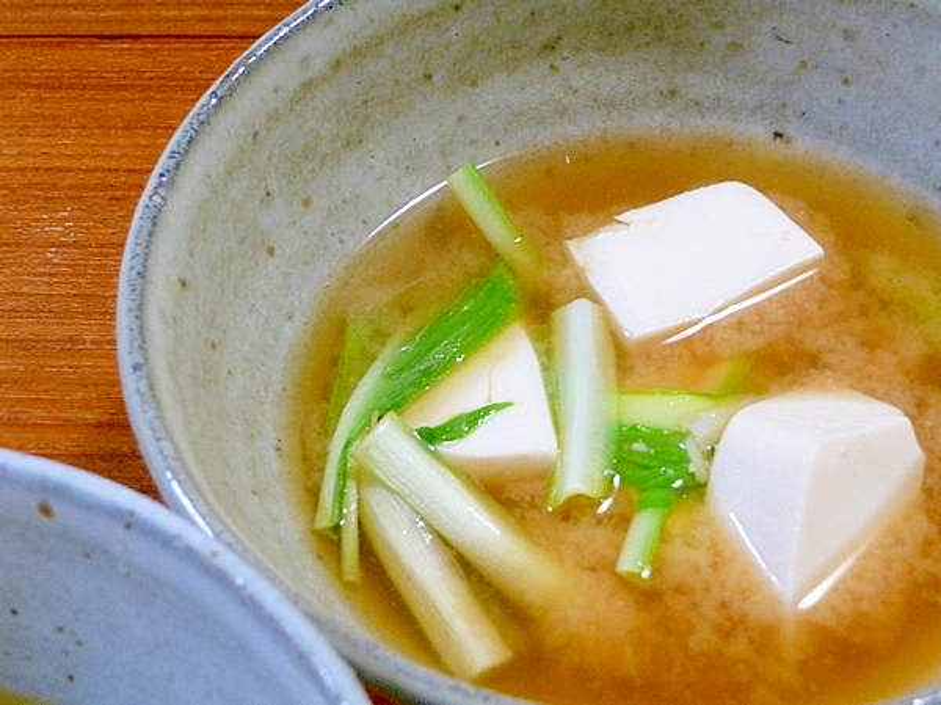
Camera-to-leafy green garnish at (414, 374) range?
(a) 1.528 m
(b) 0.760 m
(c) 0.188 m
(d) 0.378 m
c
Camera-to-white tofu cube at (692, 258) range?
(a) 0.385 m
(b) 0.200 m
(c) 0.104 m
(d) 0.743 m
b
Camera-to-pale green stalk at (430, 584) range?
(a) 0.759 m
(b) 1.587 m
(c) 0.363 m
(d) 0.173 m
d
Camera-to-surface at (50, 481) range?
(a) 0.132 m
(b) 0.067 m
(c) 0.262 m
a
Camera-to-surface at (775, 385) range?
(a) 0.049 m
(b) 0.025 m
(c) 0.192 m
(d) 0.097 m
c
